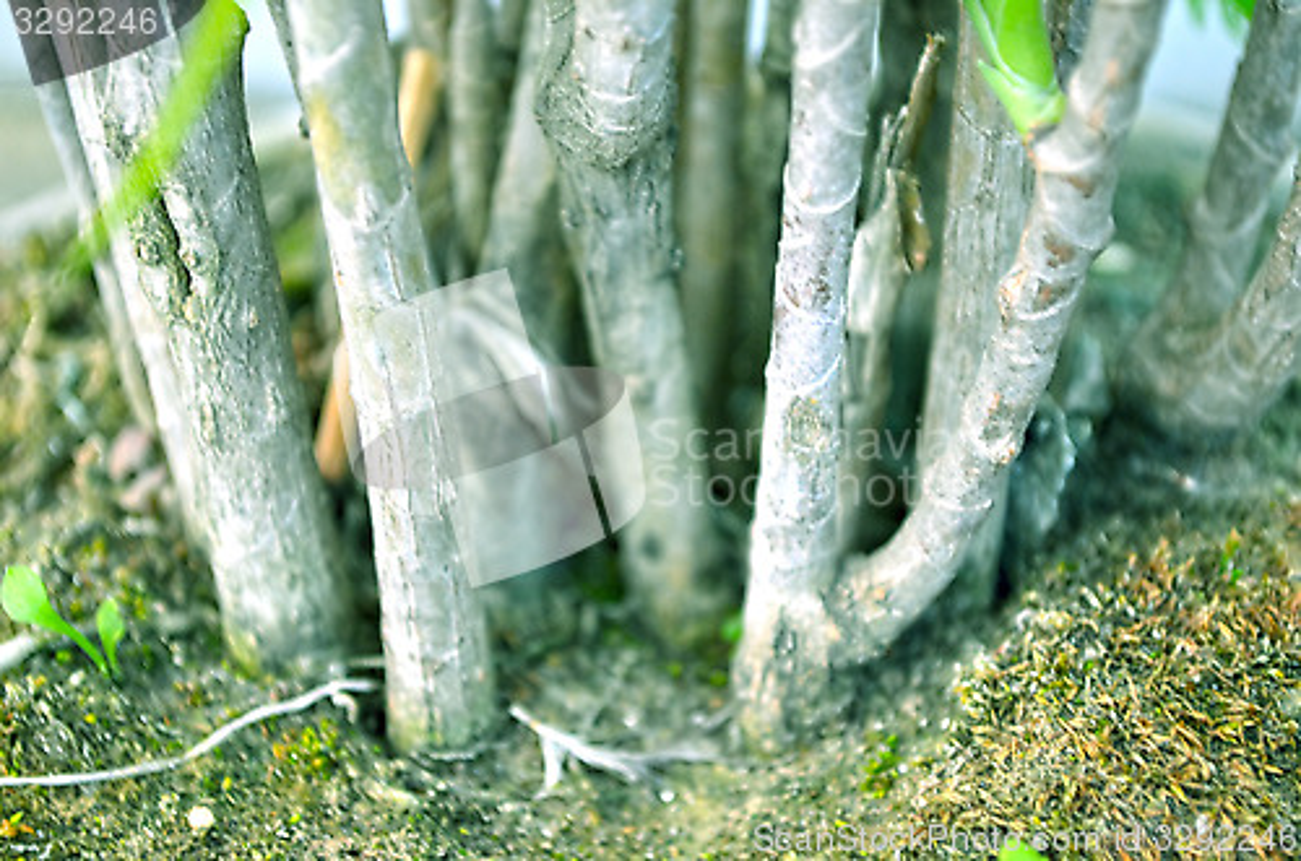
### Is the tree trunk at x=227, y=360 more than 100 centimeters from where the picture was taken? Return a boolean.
False

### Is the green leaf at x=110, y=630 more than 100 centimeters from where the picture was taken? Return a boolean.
False

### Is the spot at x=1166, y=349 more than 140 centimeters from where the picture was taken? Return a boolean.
False

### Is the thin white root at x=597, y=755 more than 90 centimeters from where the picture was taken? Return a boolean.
False

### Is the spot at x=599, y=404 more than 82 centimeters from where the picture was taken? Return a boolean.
False

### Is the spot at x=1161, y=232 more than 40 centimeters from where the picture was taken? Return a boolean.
True

